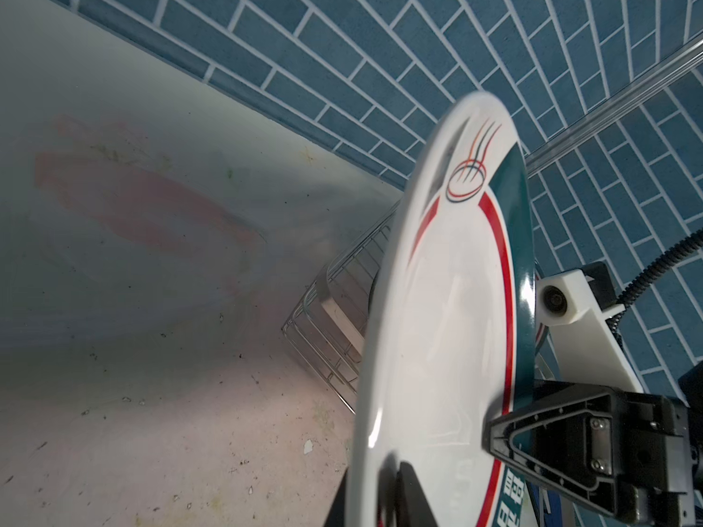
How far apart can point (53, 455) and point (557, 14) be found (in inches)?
27.35

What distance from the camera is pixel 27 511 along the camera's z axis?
6.79 inches

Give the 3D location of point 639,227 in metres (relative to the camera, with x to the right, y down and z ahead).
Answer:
(0.569, -0.065, 0.586)

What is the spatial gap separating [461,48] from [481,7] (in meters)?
0.05

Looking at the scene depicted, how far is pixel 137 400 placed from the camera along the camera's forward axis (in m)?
0.23

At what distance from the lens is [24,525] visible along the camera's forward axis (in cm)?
16.9

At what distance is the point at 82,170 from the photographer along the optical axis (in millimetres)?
276

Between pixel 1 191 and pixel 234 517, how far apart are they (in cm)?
26.3

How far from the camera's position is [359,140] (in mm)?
581

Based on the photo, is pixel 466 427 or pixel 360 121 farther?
pixel 360 121

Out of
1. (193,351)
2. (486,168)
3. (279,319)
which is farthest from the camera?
(279,319)

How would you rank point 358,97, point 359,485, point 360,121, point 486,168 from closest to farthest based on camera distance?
point 359,485
point 486,168
point 358,97
point 360,121

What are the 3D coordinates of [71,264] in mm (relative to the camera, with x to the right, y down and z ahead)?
(-195, 2, 240)

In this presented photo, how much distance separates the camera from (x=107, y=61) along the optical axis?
1.109ft

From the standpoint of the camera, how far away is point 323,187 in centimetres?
48.0

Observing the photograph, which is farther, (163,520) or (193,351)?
(193,351)

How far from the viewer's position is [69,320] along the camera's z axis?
0.736 feet

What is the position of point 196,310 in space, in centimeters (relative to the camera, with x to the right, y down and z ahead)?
(-13.1, 3.9, 28.1)

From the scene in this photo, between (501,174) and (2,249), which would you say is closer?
(501,174)

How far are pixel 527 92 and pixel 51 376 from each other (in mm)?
711

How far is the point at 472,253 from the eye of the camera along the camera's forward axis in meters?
0.15

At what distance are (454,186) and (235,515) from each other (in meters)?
0.26

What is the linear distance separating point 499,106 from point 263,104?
0.44m
